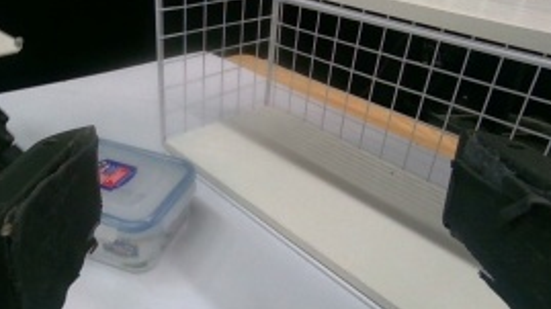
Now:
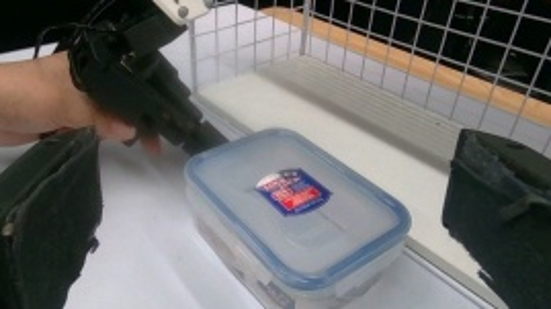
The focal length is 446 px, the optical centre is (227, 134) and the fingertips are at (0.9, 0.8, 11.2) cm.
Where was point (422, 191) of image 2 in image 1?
[374, 238]
